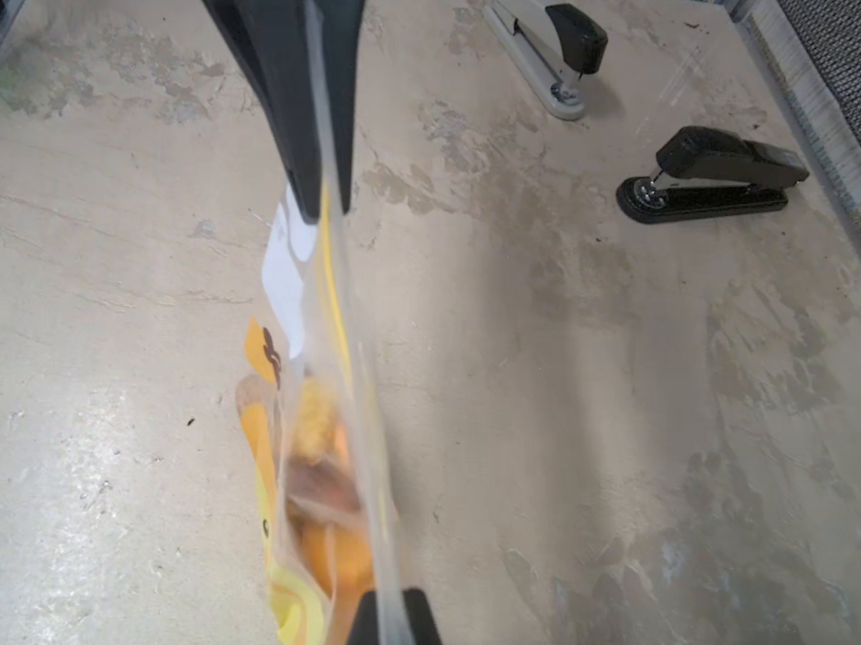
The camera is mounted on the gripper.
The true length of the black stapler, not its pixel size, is 139 mm.
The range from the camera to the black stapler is 361 mm.
